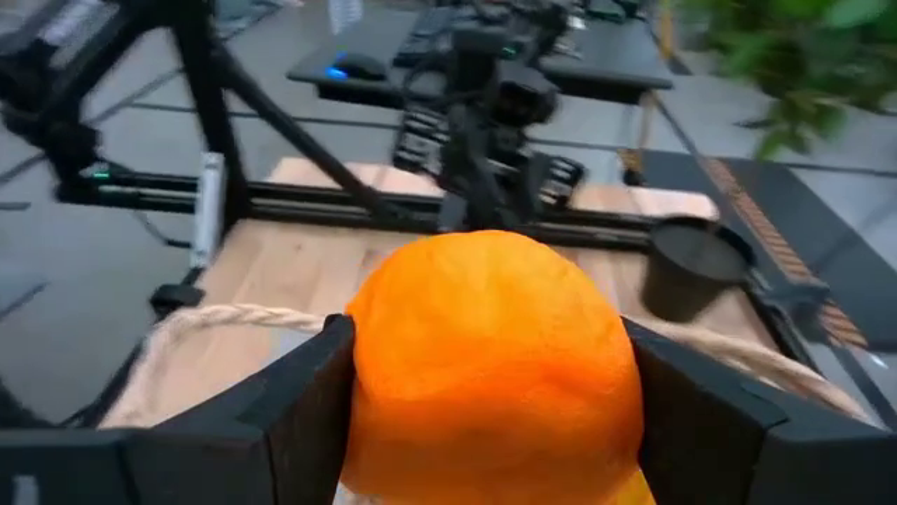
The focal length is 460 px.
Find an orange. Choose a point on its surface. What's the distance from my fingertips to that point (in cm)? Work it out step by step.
Where the fingertips would meet: pixel (490, 332), depth ≈ 10.9 cm
Orange: pixel (496, 404), depth ≈ 7.9 cm
Ahead = object depth - fingertip depth = 7.9 - 10.9 = -3.0 cm
Right of the fingertips ≈ -0.2 cm
Down from the fingertips ≈ 0.7 cm
Straight-line distance = √(ahead² + right² + down²) = √((-3.0)² + (-0.2)² + 0.7²) = 3.1 cm
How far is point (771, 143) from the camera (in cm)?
42.0
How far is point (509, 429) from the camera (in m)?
0.079
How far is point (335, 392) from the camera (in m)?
0.083
